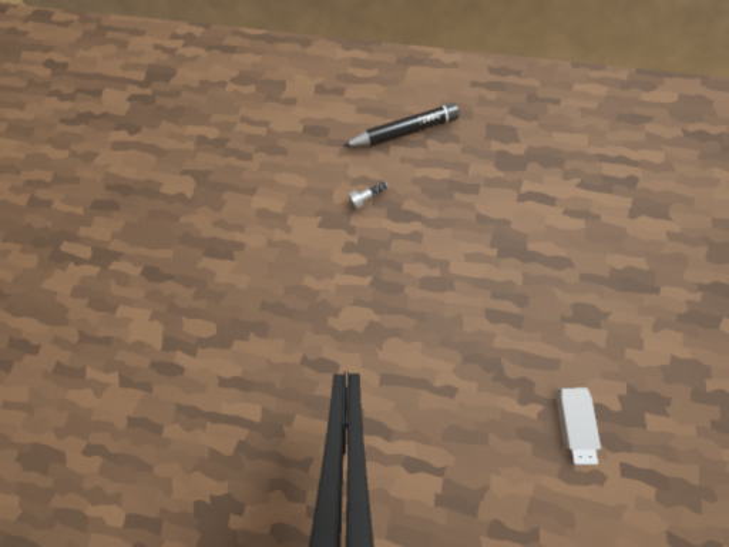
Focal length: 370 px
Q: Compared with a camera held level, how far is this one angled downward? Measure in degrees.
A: Roughly 74 degrees.
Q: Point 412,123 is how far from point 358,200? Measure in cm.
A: Roughly 8.2 centimetres.
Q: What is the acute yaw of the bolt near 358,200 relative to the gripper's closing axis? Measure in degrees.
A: Roughly 28 degrees.
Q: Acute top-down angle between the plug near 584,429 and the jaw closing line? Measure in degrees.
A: Roughly 89 degrees.
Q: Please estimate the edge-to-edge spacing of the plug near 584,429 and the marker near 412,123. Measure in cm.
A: Roughly 22.3 centimetres.
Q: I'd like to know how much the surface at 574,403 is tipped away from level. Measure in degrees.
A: Roughly 1 degree.
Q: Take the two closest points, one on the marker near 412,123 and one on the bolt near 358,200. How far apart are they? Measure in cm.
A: Roughly 3.6 centimetres.
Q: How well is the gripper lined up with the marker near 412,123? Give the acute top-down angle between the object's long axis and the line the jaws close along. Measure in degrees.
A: Roughly 16 degrees.
